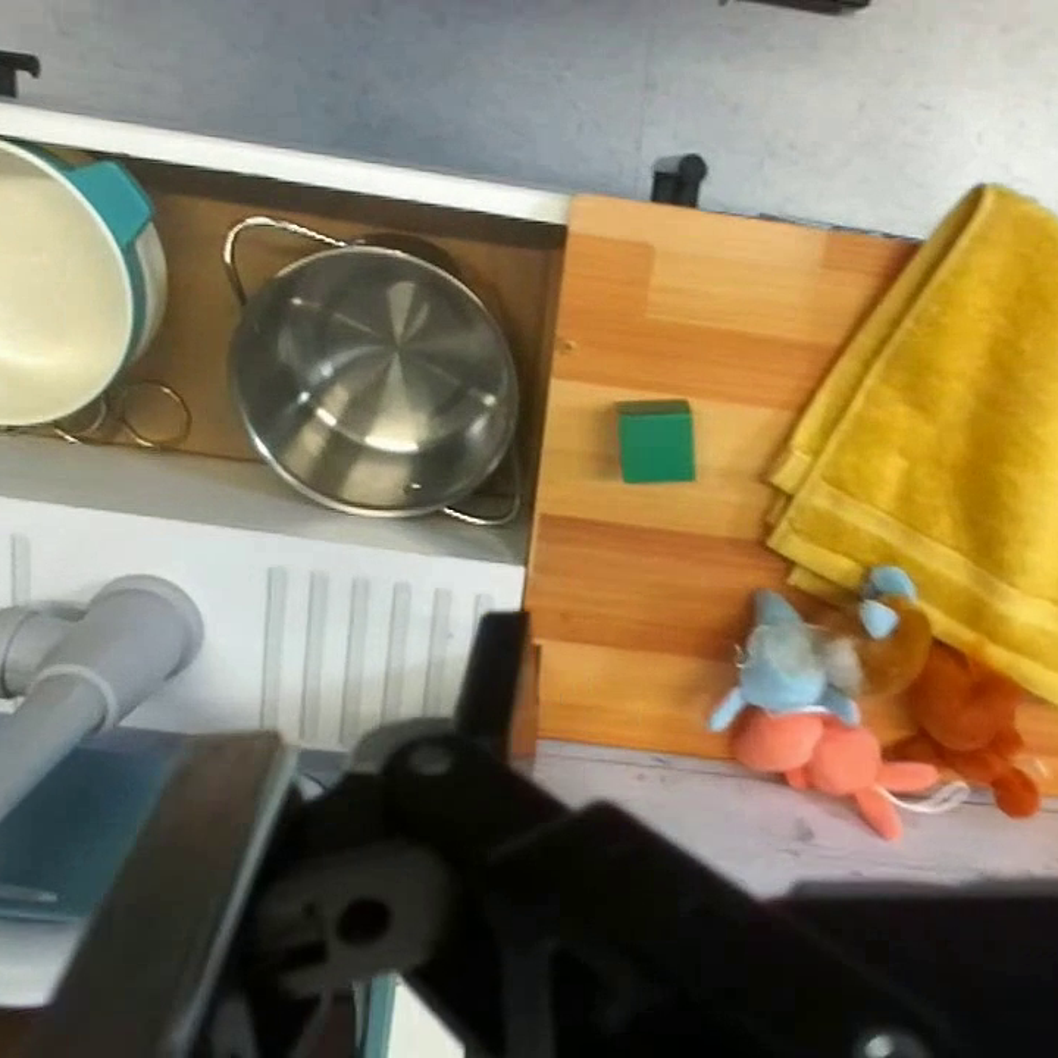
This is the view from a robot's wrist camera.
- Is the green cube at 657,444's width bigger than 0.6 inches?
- Yes
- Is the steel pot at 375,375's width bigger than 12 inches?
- No
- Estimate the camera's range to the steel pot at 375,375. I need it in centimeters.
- 51.3 centimeters
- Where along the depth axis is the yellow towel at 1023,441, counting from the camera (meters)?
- 0.452 meters
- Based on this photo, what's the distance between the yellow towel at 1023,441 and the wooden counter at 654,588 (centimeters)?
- 17.0 centimeters
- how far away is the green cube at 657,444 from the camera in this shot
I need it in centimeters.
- 45.2 centimeters
